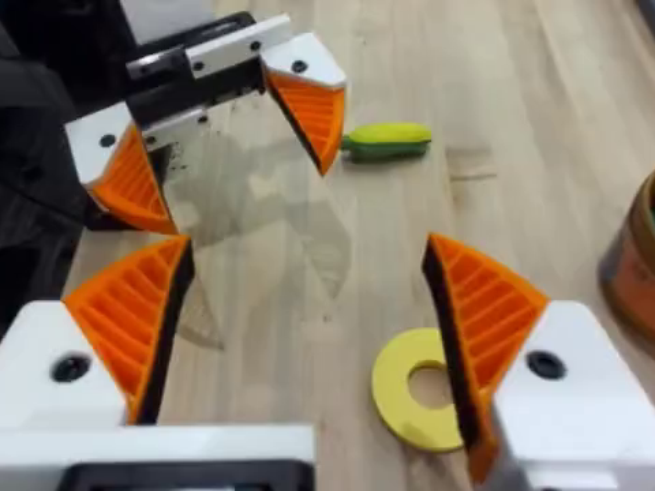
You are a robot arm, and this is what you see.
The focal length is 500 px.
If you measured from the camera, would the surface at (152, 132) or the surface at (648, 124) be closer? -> The surface at (152, 132).
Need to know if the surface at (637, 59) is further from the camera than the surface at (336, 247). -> Yes.
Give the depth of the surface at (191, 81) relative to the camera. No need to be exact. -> 332 millimeters.
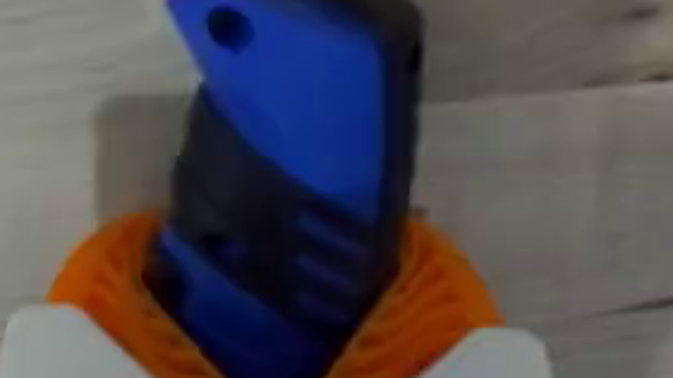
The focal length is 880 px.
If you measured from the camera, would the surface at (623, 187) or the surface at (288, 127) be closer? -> The surface at (288, 127).
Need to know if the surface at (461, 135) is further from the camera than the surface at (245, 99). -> Yes.
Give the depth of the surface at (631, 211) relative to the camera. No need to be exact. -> 217 millimeters.
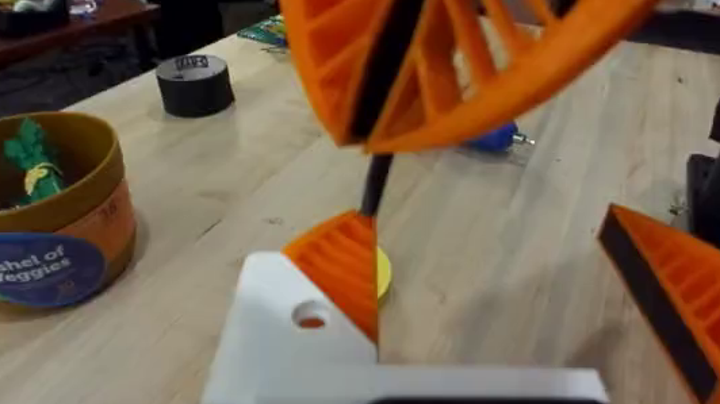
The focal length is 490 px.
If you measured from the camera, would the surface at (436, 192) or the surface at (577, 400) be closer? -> The surface at (577, 400).
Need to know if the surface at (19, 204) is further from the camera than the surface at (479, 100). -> Yes.
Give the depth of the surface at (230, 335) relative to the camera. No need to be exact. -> 107 millimeters.
